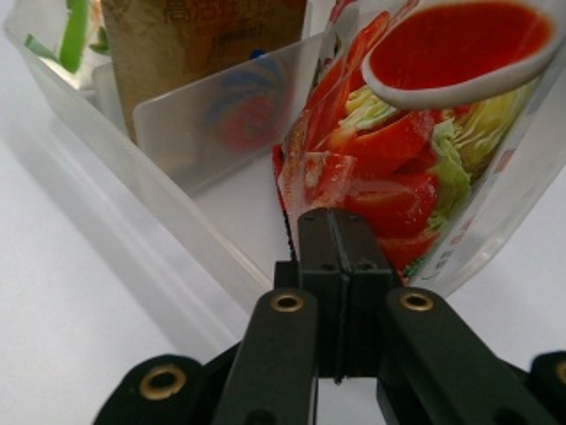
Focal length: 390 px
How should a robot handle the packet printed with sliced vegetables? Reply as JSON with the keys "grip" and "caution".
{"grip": "pinch the edge gently", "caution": "avoid squeezing or puncturing the packaging"}
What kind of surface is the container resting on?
A plain white surface
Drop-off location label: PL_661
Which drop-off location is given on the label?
PL_661
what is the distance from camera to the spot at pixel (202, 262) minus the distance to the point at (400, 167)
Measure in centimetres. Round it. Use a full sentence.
From the viewpoint, the spot at pixel (202, 262) is farther than the point at (400, 167) by approximately 6 centimeters.
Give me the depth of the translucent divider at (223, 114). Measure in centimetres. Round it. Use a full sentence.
From the viewpoint of this photo, the translucent divider at (223, 114) is 17 centimeters away.
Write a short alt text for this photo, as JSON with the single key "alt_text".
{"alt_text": "A black gripper at a translucent plastic container that holds food packets"}
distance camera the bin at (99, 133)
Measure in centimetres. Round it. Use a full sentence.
The camera's distance to the bin at (99, 133) comes out to 16 centimeters.
